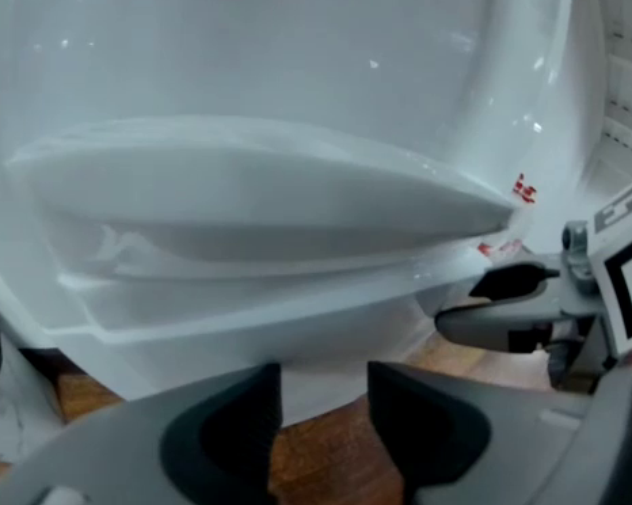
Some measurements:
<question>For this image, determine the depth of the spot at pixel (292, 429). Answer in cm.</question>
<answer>29.6 centimeters</answer>
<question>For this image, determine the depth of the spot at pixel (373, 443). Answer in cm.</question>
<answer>29.8 centimeters</answer>
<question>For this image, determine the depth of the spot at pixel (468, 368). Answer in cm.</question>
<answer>46.2 centimeters</answer>
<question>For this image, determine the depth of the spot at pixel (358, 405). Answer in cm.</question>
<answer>35.7 centimeters</answer>
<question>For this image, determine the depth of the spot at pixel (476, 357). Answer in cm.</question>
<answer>49.6 centimeters</answer>
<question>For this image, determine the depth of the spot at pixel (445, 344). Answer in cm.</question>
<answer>52.4 centimeters</answer>
